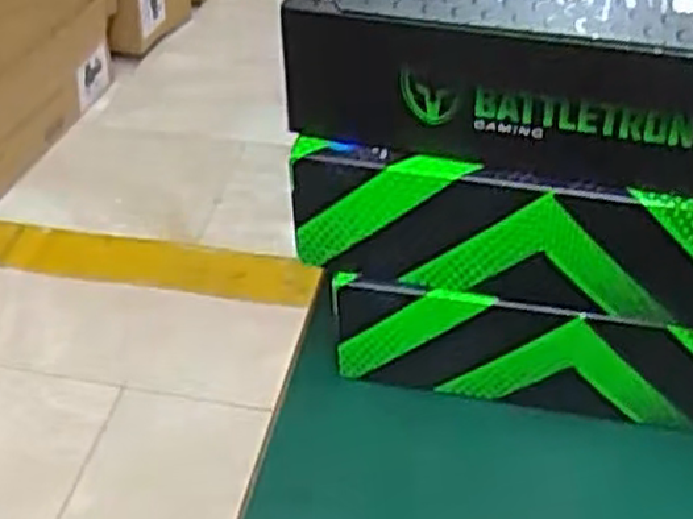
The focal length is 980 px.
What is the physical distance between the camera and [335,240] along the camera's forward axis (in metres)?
0.361

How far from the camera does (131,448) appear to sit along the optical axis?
50.53 inches

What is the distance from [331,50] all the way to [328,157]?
0.041m

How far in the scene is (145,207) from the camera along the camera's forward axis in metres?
1.553

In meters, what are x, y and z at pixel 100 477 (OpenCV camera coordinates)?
(-0.312, 0.274, 1.261)

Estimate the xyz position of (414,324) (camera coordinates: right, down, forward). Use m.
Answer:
(0.026, 0.024, 0.377)

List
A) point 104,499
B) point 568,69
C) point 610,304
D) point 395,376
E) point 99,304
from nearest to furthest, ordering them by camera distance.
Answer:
point 568,69, point 610,304, point 395,376, point 104,499, point 99,304

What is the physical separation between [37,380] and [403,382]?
3.425 feet

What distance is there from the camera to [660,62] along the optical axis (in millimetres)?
289

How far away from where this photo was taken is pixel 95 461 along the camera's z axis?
127.2 cm

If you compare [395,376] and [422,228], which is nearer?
[422,228]

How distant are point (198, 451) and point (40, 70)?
0.716 meters

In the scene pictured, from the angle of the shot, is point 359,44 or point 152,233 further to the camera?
point 152,233

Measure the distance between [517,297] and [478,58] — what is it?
0.095 metres

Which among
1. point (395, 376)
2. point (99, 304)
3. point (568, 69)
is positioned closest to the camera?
point (568, 69)

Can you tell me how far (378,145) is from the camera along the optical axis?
33.9 centimetres

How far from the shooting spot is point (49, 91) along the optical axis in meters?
1.646

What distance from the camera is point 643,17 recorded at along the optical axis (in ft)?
0.971

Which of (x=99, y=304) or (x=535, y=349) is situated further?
(x=99, y=304)

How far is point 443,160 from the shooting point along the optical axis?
1.091 ft

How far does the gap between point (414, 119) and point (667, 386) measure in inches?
5.48

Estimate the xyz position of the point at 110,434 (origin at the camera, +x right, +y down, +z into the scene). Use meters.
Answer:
(-0.312, 0.228, 1.306)

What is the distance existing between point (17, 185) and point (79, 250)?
0.166 meters
